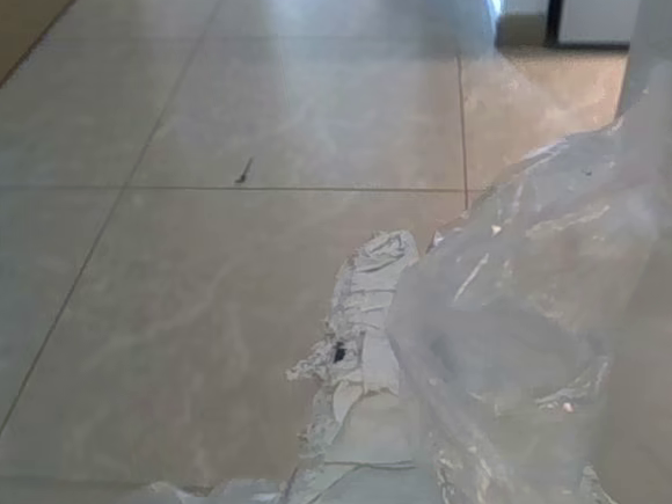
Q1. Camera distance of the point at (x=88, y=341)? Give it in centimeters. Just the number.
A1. 107.5

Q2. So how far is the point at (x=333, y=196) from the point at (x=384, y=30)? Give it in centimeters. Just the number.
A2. 68.2

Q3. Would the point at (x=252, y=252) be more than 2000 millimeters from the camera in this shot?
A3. no

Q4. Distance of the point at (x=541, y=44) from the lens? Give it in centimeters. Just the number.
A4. 172.0

